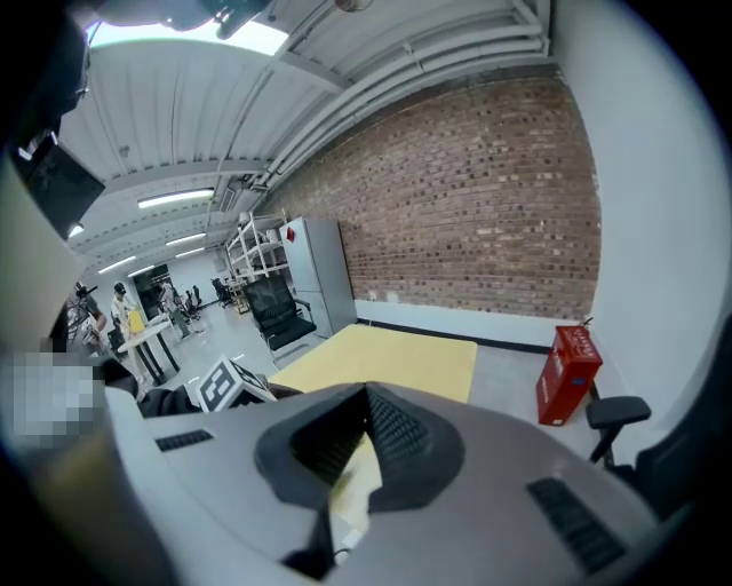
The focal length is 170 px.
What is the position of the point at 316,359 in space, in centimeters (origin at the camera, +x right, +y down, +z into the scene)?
(-20.0, 25.0, 61.8)

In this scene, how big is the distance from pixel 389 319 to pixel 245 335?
241.3 centimetres

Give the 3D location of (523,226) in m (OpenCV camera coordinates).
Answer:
(1.186, -0.524, 1.010)

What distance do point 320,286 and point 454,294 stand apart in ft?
4.517

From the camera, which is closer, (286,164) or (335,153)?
(335,153)

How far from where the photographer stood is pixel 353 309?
2.335m

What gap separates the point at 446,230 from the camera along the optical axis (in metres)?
1.391

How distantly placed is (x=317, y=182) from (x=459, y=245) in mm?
1922

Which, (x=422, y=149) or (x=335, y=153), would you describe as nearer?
(x=422, y=149)

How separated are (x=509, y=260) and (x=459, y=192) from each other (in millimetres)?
690

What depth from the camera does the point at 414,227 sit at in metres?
1.546

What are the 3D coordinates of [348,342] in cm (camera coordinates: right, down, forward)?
(-8.6, 20.5, 70.9)

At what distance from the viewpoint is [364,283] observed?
216.5cm

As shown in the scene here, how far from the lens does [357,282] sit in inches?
87.46

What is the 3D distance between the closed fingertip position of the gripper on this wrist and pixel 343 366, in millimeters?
498

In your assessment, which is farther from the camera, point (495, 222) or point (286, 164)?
point (286, 164)

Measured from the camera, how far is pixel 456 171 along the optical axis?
1147 mm

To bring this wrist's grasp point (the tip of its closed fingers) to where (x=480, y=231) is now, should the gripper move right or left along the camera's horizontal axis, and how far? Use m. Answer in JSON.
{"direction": "right", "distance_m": 0.928}

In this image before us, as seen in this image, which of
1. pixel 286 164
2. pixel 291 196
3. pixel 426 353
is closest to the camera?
pixel 426 353

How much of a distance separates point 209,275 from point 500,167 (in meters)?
6.551

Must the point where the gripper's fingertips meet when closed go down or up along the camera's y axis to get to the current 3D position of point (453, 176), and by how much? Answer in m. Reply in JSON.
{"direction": "up", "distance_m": 1.024}

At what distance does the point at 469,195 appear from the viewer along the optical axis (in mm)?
1171

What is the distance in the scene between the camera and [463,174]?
3.701 ft

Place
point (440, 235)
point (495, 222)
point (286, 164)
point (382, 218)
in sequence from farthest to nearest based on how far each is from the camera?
1. point (286, 164)
2. point (382, 218)
3. point (440, 235)
4. point (495, 222)

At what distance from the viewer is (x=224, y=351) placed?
6.764ft

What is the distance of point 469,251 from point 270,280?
195.3cm

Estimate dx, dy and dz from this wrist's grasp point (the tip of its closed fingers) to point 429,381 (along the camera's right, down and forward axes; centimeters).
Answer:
(17.4, 18.7, 32.4)
